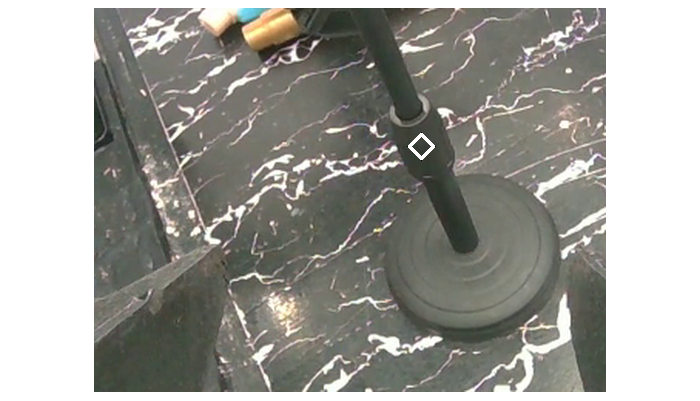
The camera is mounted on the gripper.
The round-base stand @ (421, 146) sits 125 millimetres from the gripper's fingertips.
